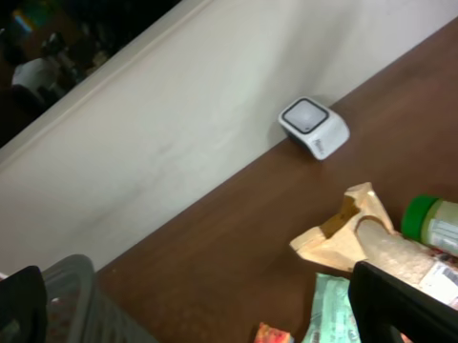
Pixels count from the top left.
Which way must the camera pan, left or right, for the jar @ x=456, y=228 to arrive at the middle of the frame? Answer: right
If a text caption were centered exactly between the pale green packet @ x=333, y=327 and the jar @ x=456, y=228, on which side of the caption would the jar @ x=456, y=228 be: left or right? Answer: right
